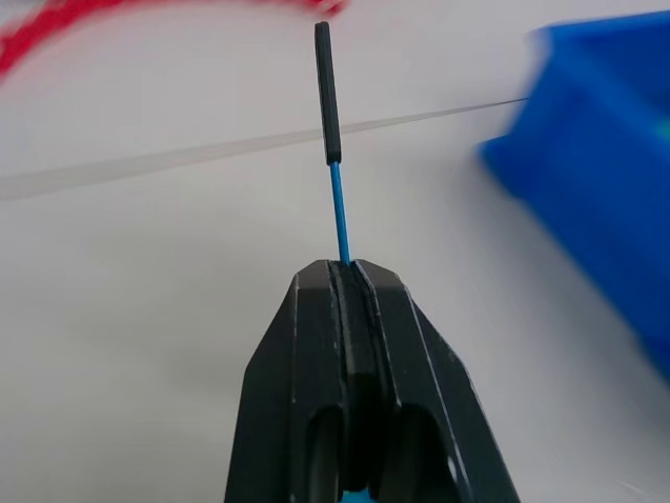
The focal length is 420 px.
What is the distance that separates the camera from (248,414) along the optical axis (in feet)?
0.19

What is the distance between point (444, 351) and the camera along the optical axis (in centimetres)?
6.5

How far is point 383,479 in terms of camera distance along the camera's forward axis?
0.06 meters

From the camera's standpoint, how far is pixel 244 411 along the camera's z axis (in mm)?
59

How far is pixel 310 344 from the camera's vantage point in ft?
0.20

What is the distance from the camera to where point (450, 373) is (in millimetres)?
62

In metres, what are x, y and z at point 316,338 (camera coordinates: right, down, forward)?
(-0.003, 0.013, 0.063)

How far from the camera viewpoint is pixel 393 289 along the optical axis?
0.236ft

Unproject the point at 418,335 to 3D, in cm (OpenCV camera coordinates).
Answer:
(1.3, 1.3, 6.5)

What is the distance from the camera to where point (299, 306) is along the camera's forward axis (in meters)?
0.07

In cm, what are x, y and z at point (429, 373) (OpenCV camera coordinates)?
(1.4, 1.8, 6.1)

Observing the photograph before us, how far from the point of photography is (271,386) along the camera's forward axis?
0.06 metres
